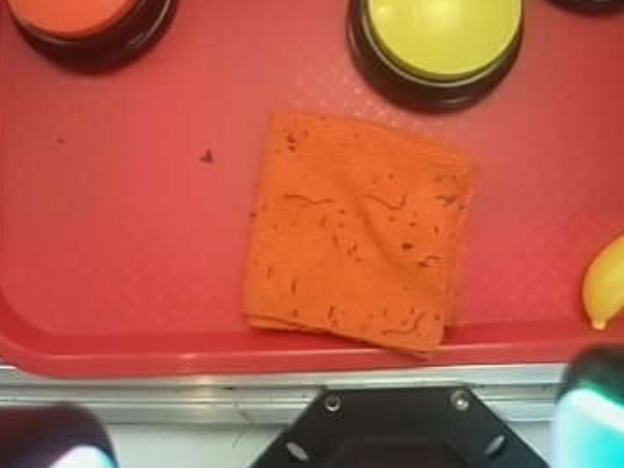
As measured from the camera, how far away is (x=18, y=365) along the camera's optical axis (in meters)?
0.275

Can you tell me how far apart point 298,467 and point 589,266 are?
6.90 inches

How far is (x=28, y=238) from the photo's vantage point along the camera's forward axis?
0.288 meters

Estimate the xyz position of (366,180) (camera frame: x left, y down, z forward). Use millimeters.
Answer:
(-25, -25, 270)

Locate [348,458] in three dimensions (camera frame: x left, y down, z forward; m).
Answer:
(-0.016, 0.100, 0.254)

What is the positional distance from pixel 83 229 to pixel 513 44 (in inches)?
8.86

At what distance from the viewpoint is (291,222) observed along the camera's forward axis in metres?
0.279

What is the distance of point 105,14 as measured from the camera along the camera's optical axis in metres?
0.263

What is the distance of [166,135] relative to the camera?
29.0 cm

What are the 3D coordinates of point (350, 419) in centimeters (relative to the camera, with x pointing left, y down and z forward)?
(-1.8, 8.8, 27.2)

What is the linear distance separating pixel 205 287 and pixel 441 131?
14.1cm

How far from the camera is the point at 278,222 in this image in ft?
0.918

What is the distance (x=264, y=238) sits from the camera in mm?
280

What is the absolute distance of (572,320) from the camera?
282 millimetres

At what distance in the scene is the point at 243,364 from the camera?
27.4 cm

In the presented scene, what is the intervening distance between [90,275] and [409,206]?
0.159 meters

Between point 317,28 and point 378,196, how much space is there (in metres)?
0.094

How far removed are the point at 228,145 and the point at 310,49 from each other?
6.4 cm
